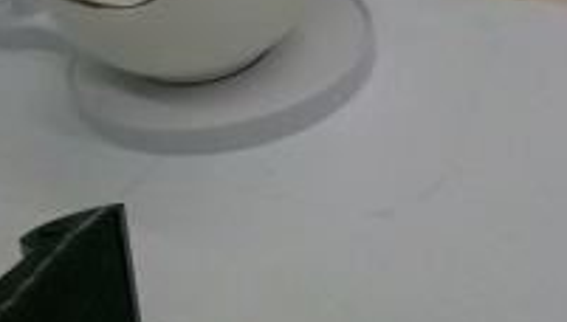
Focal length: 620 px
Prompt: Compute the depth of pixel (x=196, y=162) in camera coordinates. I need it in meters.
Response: 0.295 m.

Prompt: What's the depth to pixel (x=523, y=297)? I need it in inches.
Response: 8.2 in.

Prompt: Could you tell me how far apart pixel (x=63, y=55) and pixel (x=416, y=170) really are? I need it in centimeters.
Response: 23.5 cm.

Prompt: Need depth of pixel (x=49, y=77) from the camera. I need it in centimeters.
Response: 37.4 cm.

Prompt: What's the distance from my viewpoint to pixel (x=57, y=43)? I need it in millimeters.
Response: 392 mm.

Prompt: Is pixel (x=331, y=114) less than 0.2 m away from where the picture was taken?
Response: No.

